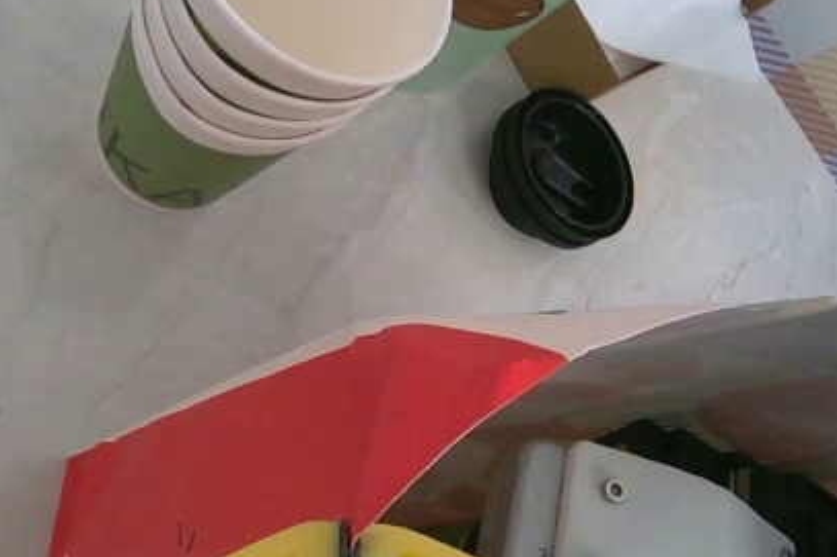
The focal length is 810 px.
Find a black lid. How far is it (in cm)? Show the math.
Position in the image: (560, 171)
Edge pixels: (561, 89), (561, 247)
Span in the image = 247 - 89 = 158 px
Actual span ≈ 9.0 cm
Distance from the camera = focal length × actual span / span in the image = 810 × 9.0 / 158 = 46.1 cm
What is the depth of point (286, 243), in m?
0.382
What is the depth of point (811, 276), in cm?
59.2
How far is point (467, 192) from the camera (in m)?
0.446
